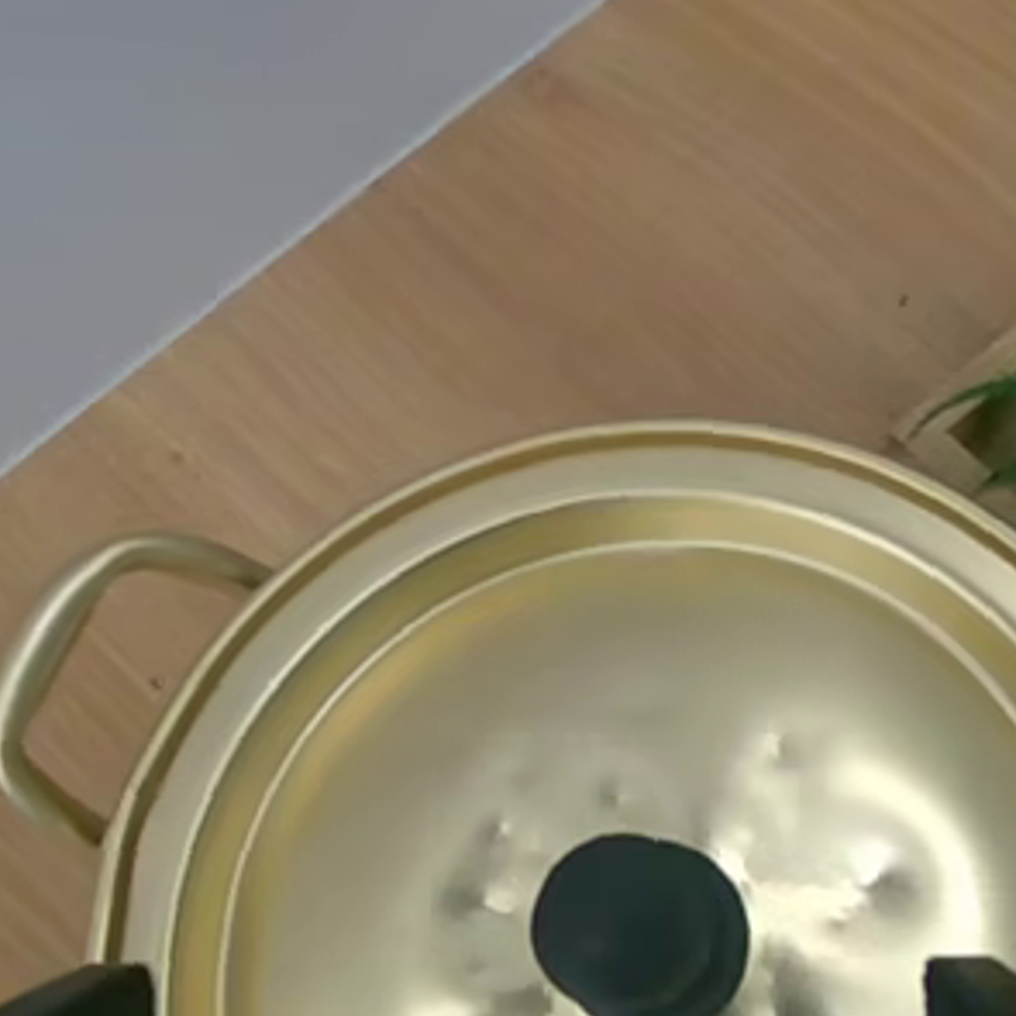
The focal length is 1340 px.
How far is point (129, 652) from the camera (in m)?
0.301
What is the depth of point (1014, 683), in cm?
20.5
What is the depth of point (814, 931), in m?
0.193
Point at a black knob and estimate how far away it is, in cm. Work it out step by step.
Position in the image: (638, 935)
Opposite edges: (587, 1007), (700, 855)
Size in pixels = sqrt((700 - 587)**2 + (1007 - 855)**2) = 189 px
Real size ~ 2.4 cm
Depth = focal length * real size / size in pixels = 1340 * 2.4 / 189 = 17.0 cm
